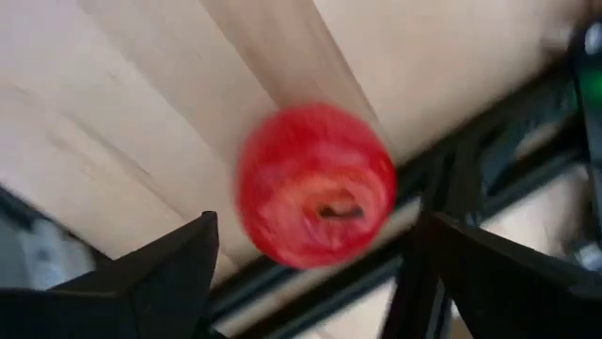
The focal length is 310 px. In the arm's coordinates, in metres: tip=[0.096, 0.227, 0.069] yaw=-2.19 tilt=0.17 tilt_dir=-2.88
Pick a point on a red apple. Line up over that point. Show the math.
Red apple: pixel (315, 185)
Spot straight below the gripper: (315, 186)
Gap right in the picture ≈ 0.000 m
Gap up in the picture ≈ 0.001 m
Picture right, in the arm's axes = (cos(yaw), sin(yaw)) = (cos(-2.19), sin(-2.19)) = (-0.580, -0.814)
Picture up, in the arm's axes = (-sin(yaw), cos(yaw)) = (0.814, -0.580)
Move = gap right · picture right + gap up · picture up = 0.000 · (-0.580, -0.814) + 0.001 · (0.814, -0.580) = (0.001, -0.001) m
Target = tip + move = (0.096, 0.227) + (0.001, -0.001) = (0.097, 0.226) m
Length of the move = √(0.001² + (-0.001)²) = 0.001 m
Lined up before moving (within 0.02 m)? 0.001 < 0.02, so yes
